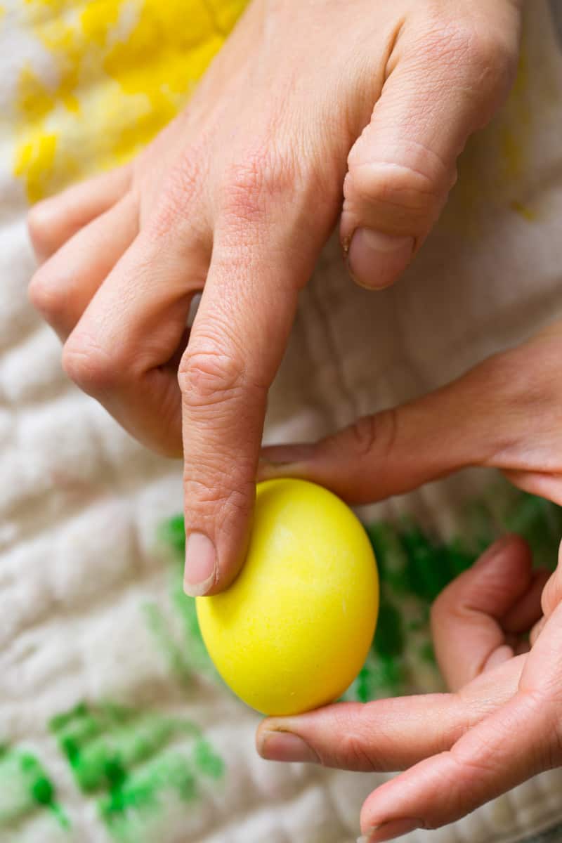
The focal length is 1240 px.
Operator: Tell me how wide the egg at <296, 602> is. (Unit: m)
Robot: 0.042 meters, roughly.
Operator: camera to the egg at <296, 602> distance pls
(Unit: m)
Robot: Depth: 0.284 meters.
